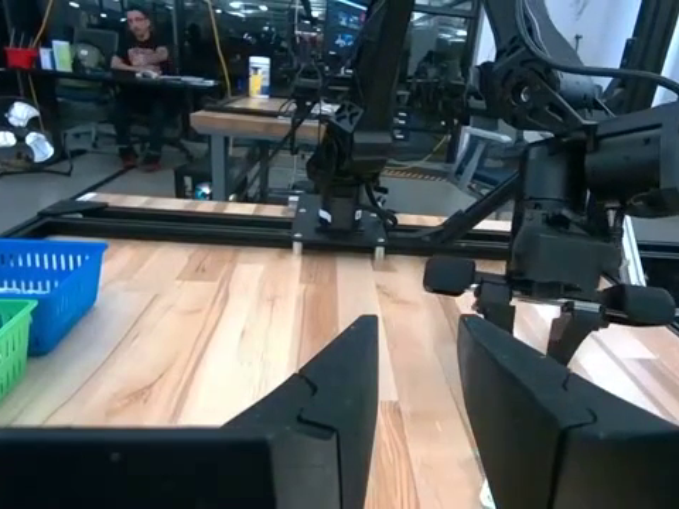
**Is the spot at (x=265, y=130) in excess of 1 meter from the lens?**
yes

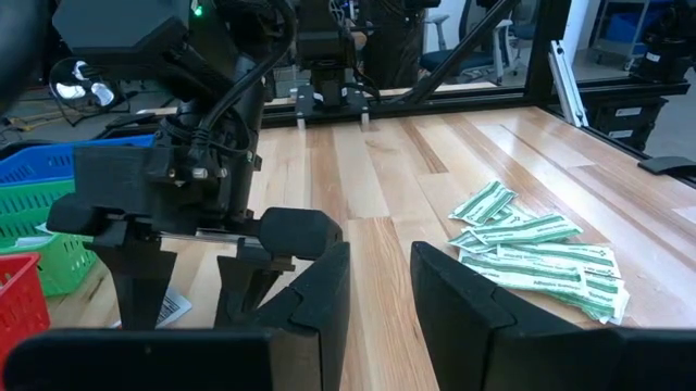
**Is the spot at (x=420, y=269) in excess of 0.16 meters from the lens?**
no

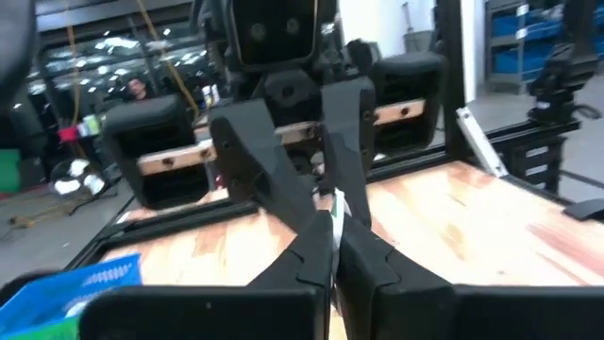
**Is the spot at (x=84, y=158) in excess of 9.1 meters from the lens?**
no

